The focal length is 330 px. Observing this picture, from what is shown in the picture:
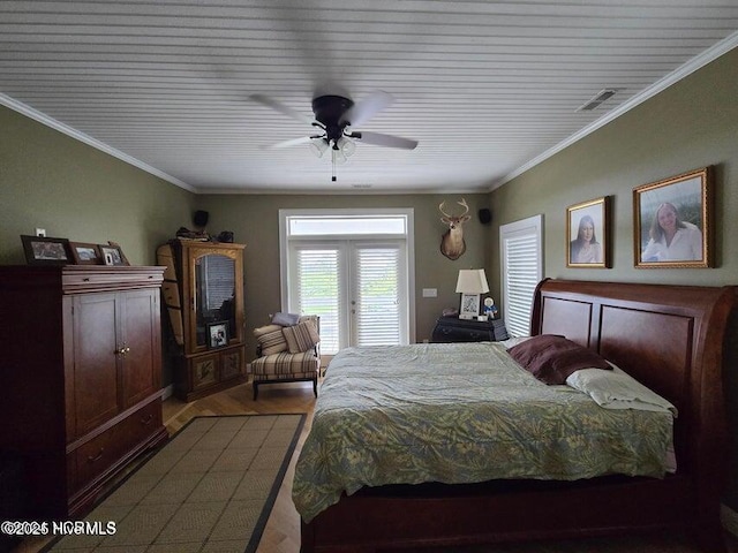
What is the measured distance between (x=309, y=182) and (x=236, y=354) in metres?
2.37

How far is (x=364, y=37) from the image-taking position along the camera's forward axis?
165cm

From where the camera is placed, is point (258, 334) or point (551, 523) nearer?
point (551, 523)

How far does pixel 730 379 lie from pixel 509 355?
4.03 feet

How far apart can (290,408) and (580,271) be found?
10.2 feet

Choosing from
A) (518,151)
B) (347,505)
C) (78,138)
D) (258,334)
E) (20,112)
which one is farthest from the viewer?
(258,334)

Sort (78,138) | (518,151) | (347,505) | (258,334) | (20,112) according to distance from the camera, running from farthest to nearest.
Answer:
(258,334) → (518,151) → (78,138) → (20,112) → (347,505)

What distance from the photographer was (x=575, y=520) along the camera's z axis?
1691mm

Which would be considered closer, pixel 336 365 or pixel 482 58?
pixel 482 58

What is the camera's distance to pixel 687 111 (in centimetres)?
196

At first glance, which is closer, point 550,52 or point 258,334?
point 550,52

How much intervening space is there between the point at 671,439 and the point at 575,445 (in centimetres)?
51

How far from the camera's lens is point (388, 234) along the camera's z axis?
15.9 feet

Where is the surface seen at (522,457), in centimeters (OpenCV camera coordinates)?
(76, 89, 165)

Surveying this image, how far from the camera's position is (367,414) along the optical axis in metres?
1.71

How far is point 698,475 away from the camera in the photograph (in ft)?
5.50

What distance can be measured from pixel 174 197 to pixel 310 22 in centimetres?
335

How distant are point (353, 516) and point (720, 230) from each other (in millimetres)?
2437

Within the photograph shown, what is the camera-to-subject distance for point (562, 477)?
1.64m

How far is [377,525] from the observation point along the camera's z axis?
1646 millimetres

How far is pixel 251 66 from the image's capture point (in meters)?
1.86

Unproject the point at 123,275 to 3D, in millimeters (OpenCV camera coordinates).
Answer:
(-1820, -4, 2482)

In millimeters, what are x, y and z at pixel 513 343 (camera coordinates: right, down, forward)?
(1240, 578, 2863)
